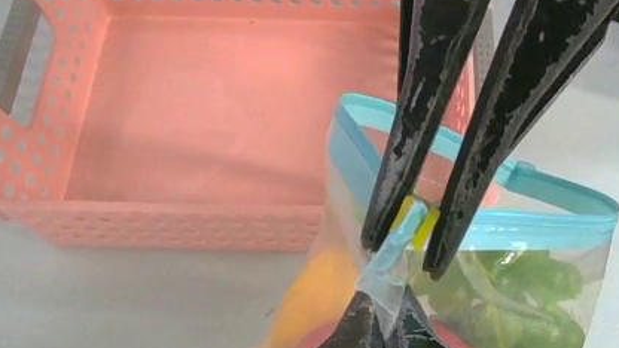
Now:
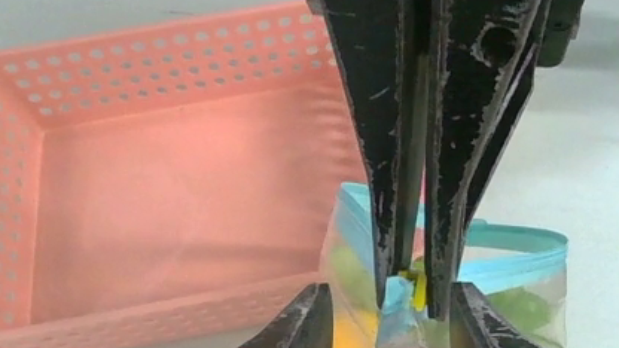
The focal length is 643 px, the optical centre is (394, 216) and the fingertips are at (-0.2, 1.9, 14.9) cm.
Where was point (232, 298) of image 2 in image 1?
[269, 217]
